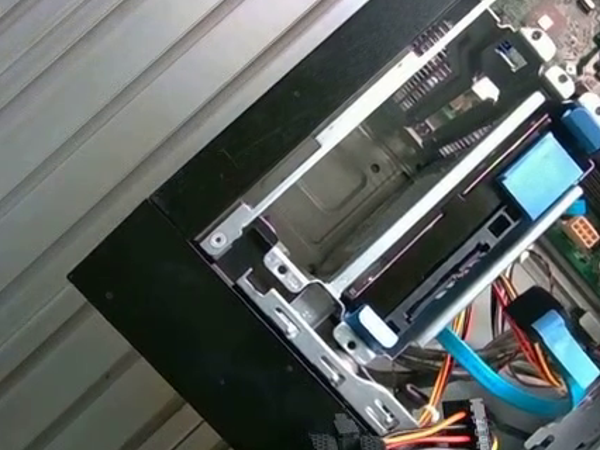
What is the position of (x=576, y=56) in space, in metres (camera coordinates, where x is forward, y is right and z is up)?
(0.353, 0.177, 0.107)

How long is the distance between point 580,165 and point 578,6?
0.661ft

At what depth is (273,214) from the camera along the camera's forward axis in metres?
0.349

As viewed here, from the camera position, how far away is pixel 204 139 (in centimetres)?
35.2

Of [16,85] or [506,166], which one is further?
[16,85]

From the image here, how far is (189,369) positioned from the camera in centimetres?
17.4

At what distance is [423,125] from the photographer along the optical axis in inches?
13.05

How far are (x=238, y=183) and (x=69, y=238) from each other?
210 mm

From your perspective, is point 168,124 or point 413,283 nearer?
point 413,283

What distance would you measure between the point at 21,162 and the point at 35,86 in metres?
0.047

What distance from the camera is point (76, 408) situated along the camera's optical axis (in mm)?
341

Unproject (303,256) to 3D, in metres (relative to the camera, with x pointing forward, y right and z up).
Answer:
(0.349, 0.002, -0.020)

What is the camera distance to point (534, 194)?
0.201 meters

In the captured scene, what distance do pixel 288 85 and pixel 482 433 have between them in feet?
0.417

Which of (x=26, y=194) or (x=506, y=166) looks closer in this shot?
(x=506, y=166)

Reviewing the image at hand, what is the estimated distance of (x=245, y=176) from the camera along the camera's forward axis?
176mm

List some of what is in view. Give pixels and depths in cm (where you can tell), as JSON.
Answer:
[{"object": "light-blue data cable", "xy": [492, 383]}, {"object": "disk", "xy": [454, 260], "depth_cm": 20.2}, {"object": "red-yellow-black power cable plug", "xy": [447, 433]}]

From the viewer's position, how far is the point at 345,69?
0.179 metres
